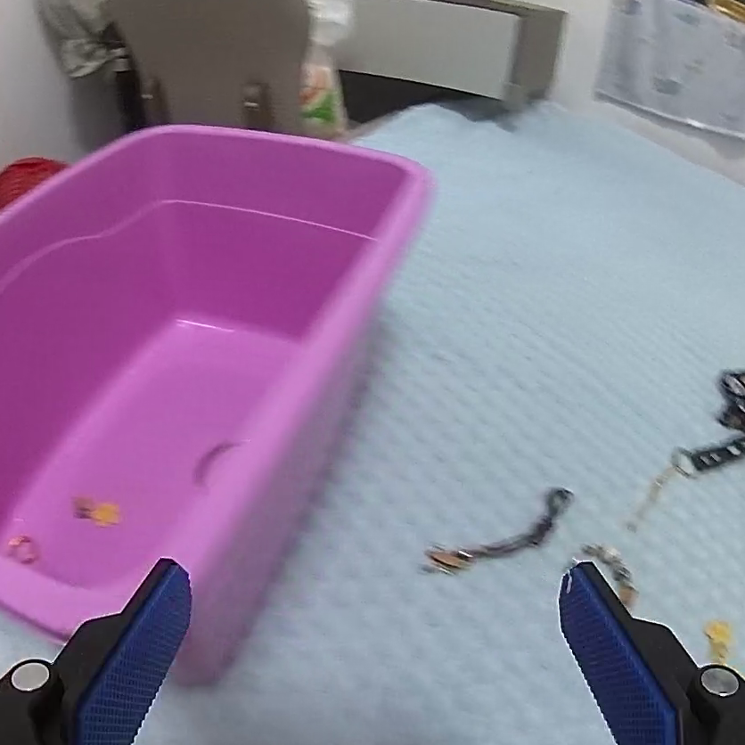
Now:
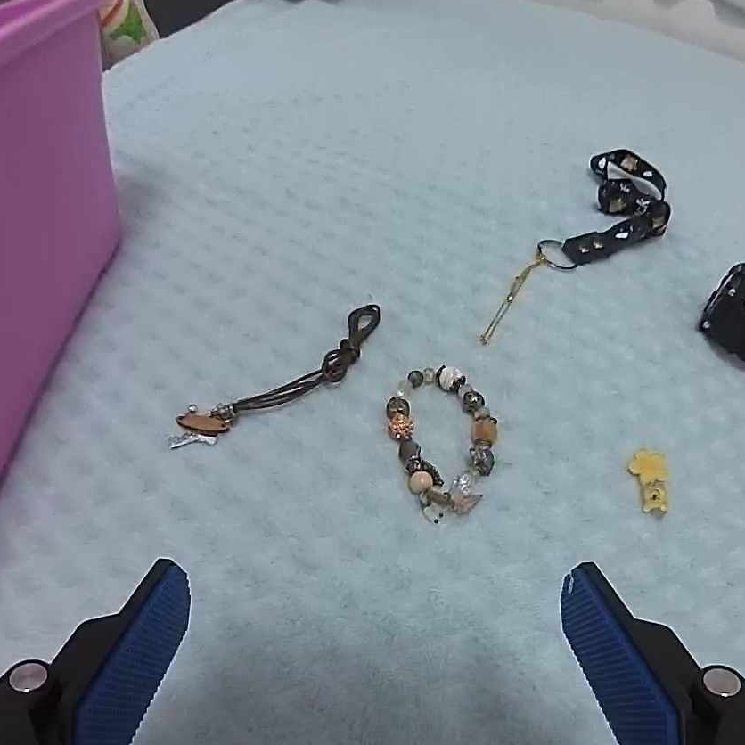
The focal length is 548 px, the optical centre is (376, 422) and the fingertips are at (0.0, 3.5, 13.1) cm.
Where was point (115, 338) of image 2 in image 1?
[372, 471]
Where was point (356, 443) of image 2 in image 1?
[548, 591]
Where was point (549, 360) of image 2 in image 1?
[670, 549]
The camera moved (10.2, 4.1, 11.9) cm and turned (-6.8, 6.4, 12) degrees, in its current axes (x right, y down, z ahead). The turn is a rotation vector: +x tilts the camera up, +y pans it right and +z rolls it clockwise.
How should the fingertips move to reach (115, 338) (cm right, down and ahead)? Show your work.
Match in image 1: (372, 471)
Lens distortion: too large to triangulate
Depth ≈ 28.2 cm
Right of the camera ≈ -14.7 cm
Down from the camera ≈ -4.8 cm
From the fingertips = (right, down, depth) - fingertips = (-14.7, -4.8, 28.2) - (0.0, 3.5, 13.1) = (-14.7, -8.3, 15.1) cm
If I closed now, would that point be between the fingertips? no
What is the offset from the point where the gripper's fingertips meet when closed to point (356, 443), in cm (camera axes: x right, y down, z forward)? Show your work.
Match in image 1: (548, 591)
Lens distortion: too large to triangulate
Depth ≈ 24.7 cm
Right of the camera = (x - centre x) · depth / focal length = (356 - 376) · 24.7 / 548 = -0.9 cm
Down from the camera = (y - centre y) · depth / focal length = (443 - 422) · 24.7 / 548 = 0.9 cm
From the fingertips = (right, down, depth) - fingertips = (-0.9, 0.9, 24.7) - (0.0, 3.5, 13.1) = (-0.9, -2.6, 11.6) cm
If I closed now, would that point be between the fingertips? no
